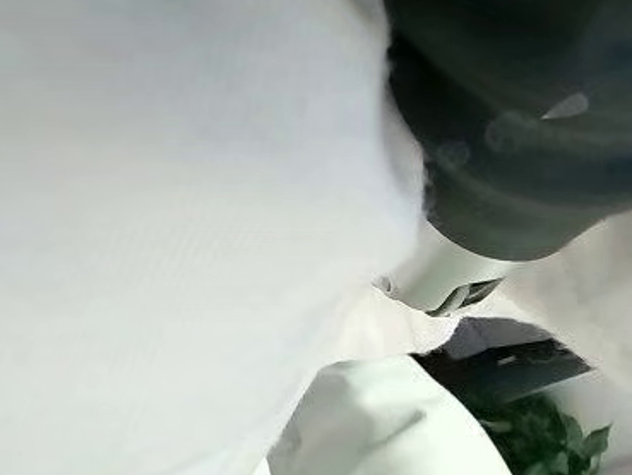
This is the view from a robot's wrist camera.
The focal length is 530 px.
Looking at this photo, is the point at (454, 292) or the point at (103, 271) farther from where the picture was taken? The point at (454, 292).
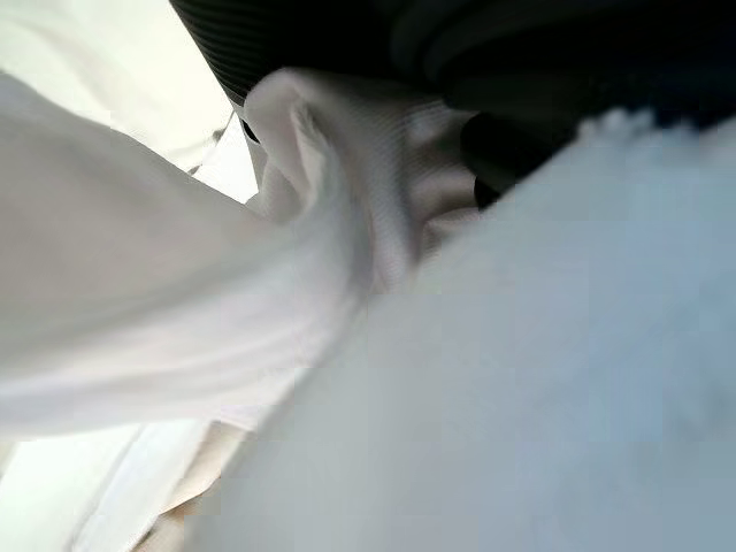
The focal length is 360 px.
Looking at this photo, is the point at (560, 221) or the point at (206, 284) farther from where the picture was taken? The point at (206, 284).
